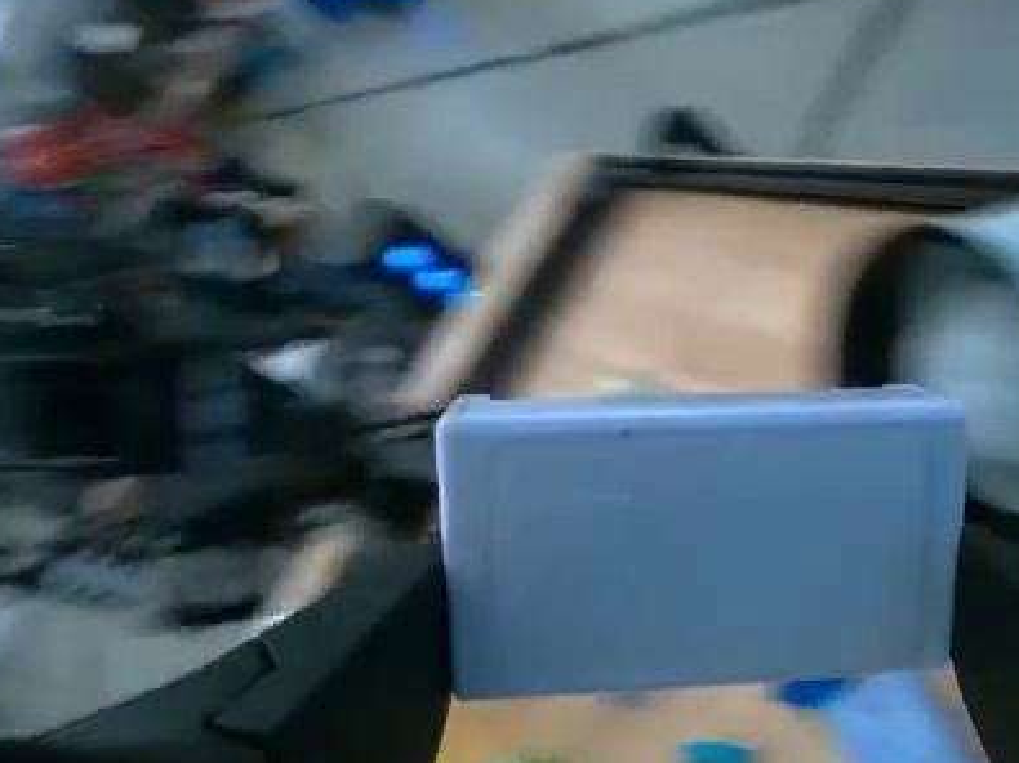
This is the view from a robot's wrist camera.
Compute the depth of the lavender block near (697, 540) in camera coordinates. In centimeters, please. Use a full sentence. The lavender block near (697, 540) is at a depth of 9.8 cm.
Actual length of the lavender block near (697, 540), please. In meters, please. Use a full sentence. The span of the lavender block near (697, 540) along its longest direction is 0.061 m.
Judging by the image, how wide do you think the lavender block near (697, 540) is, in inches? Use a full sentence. Edge to edge, the lavender block near (697, 540) spans 1.4 in.
